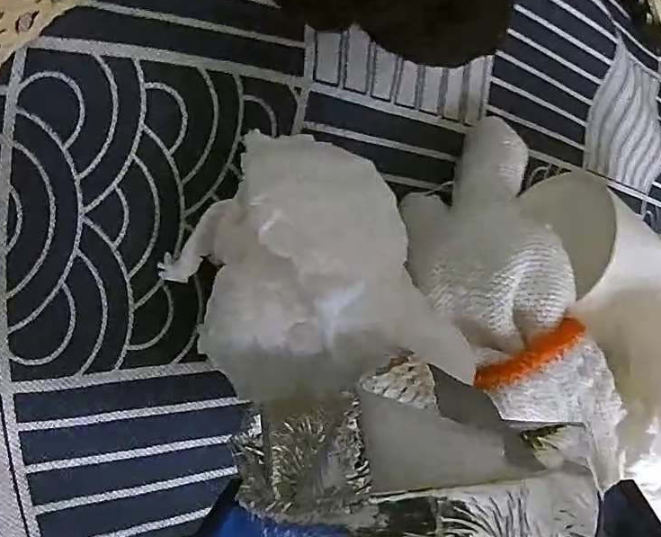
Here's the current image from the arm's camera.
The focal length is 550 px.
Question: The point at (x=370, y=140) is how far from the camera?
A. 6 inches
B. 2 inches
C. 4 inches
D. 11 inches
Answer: A

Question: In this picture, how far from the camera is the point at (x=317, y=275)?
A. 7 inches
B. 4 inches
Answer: B

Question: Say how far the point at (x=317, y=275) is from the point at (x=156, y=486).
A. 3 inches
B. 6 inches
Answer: A

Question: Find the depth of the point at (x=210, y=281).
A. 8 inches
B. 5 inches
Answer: B

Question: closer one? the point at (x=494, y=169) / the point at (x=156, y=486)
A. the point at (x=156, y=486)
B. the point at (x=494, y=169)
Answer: A

